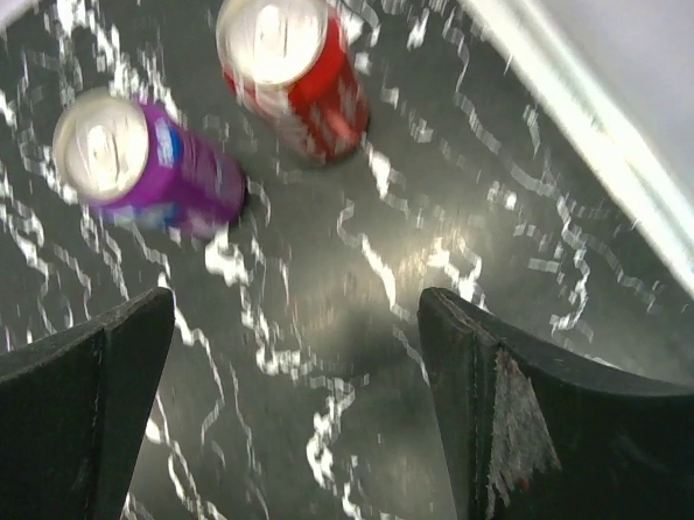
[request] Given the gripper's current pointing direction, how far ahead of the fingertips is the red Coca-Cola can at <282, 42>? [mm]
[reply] 123 mm.
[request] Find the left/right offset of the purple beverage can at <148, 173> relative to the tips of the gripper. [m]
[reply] Left by 0.075 m.
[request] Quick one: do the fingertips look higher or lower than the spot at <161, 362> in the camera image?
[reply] Higher.
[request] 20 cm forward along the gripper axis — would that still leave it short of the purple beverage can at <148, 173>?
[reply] No.
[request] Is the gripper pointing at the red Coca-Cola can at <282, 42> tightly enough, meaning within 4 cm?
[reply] Yes.
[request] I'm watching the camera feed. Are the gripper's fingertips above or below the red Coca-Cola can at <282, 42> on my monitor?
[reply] Below.
